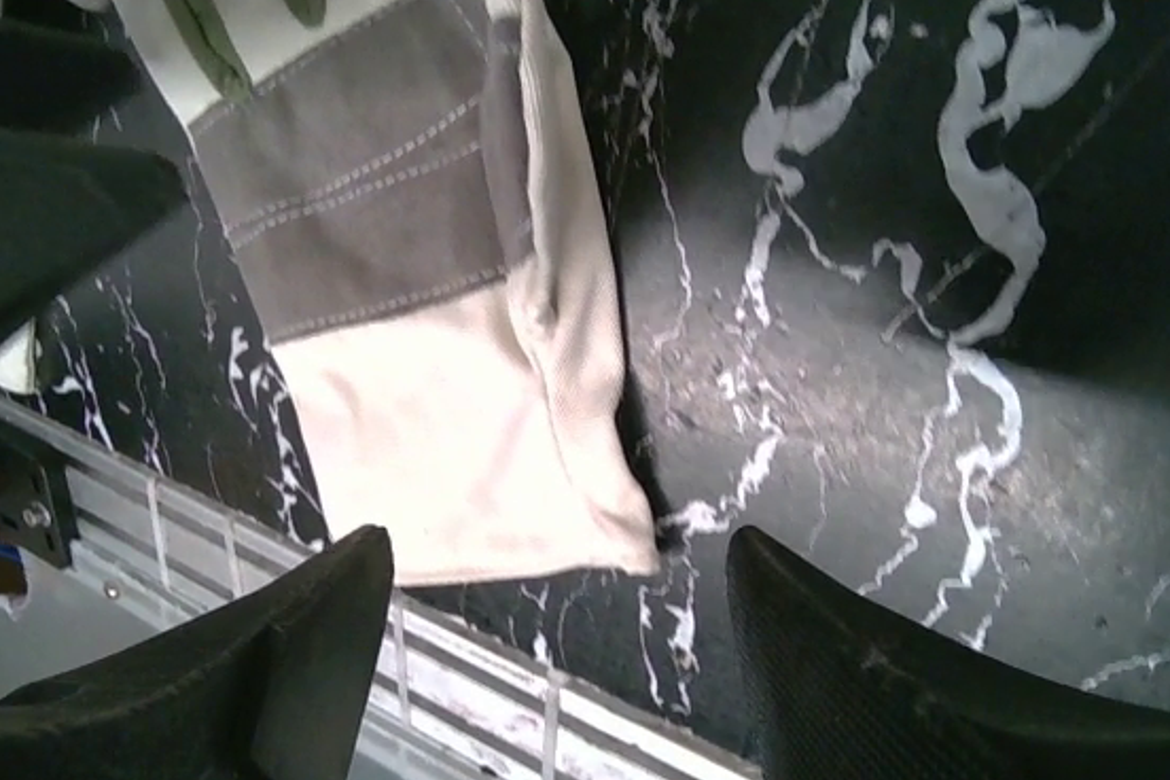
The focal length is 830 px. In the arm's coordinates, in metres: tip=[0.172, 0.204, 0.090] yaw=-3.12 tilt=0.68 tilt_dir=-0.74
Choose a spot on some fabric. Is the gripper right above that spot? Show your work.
Fabric: at (399, 176)
Going straight down, the gripper lands at: (721, 406)
Error right in the image ≈ -0.091 m
Error up in the image ≈ 0.052 m
Image right, in the arm's axes = (cos(yaw), sin(yaw)) = (cos(-3.12), sin(-3.12)) = (-1.000, -0.022)
Image up, in the arm's axes = (-sin(yaw), cos(yaw)) = (0.022, -1.000)
Move = error right × image right + error up × image up = -0.091 × (-1.000, -0.022) + 0.052 × (0.022, -1.000) = (0.092, -0.050) m
Goal = tip + move = (0.172, 0.204) + (0.092, -0.050) = (0.264, 0.154) m
Length of the move = √(0.092² + (-0.050)²) = 0.105 m
Lined up (within 0.02 m)? 0.105 ≥ 0.02, so no
